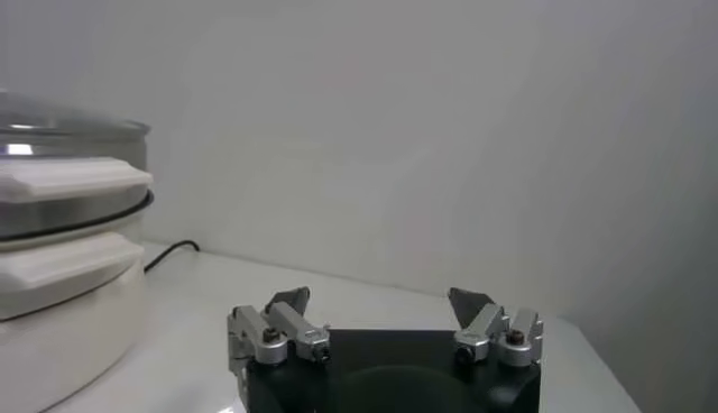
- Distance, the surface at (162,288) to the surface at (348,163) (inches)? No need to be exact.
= 12
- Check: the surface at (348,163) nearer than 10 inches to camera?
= No
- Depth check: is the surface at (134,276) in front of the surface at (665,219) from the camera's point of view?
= Yes
